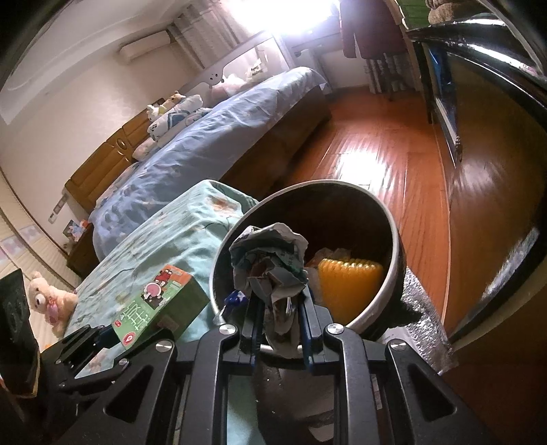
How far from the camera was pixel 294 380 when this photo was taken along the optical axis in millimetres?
316

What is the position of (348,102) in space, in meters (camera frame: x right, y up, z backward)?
(0.683, 1.269, -1.639)

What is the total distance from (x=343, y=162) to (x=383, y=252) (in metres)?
1.00

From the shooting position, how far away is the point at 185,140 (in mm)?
709

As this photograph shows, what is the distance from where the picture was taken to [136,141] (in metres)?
1.99

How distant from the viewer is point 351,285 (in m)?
0.18

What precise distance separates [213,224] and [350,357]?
27.4 centimetres

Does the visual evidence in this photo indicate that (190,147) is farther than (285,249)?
Yes

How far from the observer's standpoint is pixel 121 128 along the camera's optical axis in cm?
180.7

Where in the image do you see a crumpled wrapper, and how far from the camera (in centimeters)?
(270,264), 10.3 centimeters

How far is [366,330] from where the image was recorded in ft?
0.46

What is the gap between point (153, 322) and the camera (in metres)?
0.12

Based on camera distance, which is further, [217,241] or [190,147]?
[190,147]

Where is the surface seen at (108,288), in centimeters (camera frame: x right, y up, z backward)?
(-35.0, -11.1, -32.5)

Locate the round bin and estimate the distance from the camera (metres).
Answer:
[393,240], 0.152 metres

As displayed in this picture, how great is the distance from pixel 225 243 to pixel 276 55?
1823mm

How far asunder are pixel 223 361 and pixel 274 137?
1.12 meters

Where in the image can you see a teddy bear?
[44, 301]

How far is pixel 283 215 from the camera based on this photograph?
28.1 centimetres

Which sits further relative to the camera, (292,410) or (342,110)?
(342,110)
